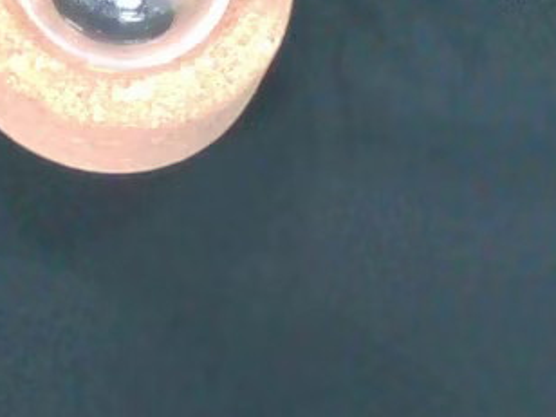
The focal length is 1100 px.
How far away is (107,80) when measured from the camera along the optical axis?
9.29 inches

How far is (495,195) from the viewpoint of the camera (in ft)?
0.929

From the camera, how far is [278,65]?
279mm

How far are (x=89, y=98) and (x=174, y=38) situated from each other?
0.022 m

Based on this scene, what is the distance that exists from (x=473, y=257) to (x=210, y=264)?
0.067m

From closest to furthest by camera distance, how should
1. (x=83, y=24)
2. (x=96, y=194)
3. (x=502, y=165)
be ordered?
(x=83, y=24) < (x=96, y=194) < (x=502, y=165)

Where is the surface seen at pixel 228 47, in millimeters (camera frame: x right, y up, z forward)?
(-11, 35, 244)

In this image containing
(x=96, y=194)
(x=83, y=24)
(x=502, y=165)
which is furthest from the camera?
(x=502, y=165)

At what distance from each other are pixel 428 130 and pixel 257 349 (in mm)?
73

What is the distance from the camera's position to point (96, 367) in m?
0.247

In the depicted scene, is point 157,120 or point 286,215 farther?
point 286,215

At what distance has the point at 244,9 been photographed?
24.7 centimetres

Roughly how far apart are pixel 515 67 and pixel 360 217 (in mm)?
61

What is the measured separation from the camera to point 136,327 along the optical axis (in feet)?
0.825

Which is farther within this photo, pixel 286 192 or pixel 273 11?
pixel 286 192

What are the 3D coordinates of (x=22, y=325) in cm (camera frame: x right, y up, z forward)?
(-5.8, -2.7, 24.5)

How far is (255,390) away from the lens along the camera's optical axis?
0.254 meters

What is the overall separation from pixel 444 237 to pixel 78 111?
98 mm

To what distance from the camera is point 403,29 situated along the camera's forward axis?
0.951ft

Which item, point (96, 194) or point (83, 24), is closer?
point (83, 24)

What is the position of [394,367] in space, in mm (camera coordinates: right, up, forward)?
(28, -38, 264)

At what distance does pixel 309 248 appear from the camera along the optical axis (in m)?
0.267

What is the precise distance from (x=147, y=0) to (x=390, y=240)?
0.085m
